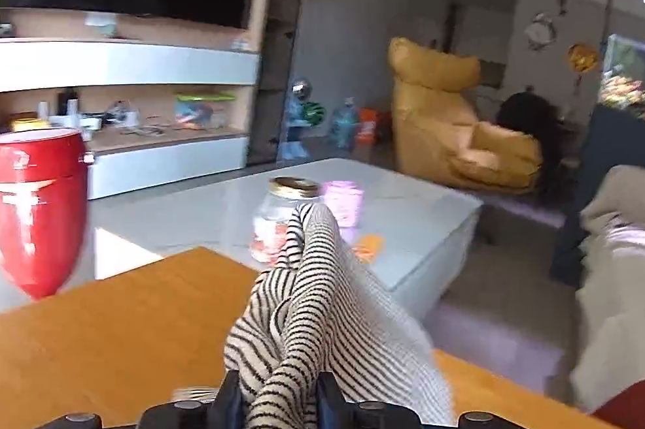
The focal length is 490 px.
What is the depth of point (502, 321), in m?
1.65
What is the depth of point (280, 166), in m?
3.33
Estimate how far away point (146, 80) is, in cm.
228.8
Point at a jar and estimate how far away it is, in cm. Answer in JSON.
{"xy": [288, 191], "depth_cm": 81.9}
